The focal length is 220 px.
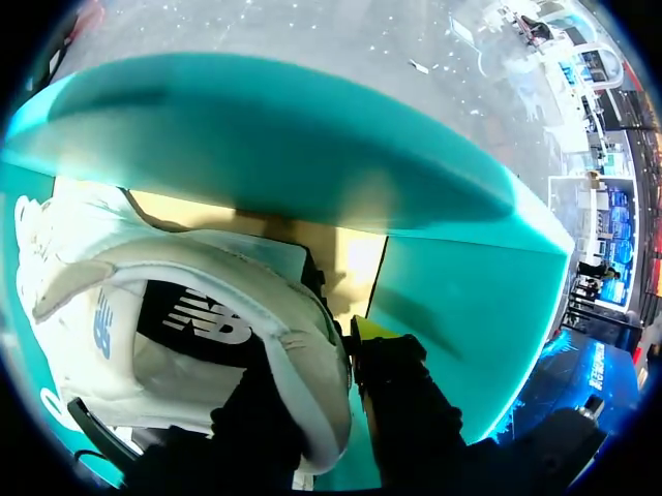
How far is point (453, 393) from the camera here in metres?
0.07

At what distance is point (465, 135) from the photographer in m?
0.21

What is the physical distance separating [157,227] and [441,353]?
0.638 feet

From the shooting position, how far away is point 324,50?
0.16 metres

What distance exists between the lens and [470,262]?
0.287 ft

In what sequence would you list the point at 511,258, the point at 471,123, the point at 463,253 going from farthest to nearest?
the point at 471,123 > the point at 463,253 > the point at 511,258

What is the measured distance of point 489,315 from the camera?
0.230ft

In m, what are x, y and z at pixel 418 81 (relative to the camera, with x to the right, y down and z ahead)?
(0.097, -0.180, 0.189)

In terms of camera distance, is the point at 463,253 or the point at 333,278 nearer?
the point at 463,253

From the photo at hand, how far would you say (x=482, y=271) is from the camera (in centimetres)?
7.9

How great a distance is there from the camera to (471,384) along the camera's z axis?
0.215ft

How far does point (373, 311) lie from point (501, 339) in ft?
0.35

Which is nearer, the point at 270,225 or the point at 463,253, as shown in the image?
the point at 463,253

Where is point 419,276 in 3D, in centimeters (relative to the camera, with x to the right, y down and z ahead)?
(5.1, 2.2, 12.2)

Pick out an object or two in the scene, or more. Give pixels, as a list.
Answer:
- white shoe [156, 269]

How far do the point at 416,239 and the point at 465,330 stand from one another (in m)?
0.07

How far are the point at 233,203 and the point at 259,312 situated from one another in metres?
0.07

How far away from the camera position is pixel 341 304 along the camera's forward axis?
0.17 metres
